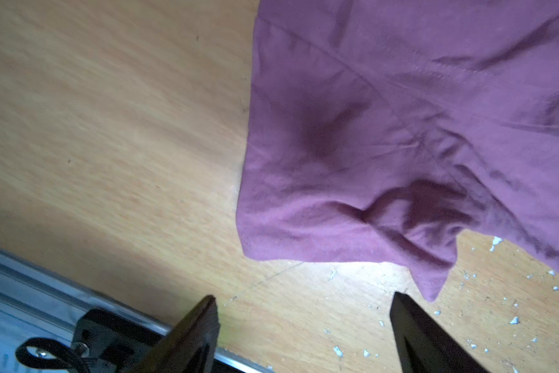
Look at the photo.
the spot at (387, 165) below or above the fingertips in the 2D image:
above
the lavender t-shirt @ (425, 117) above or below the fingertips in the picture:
above
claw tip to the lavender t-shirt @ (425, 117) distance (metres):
0.130
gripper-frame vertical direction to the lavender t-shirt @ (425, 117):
up
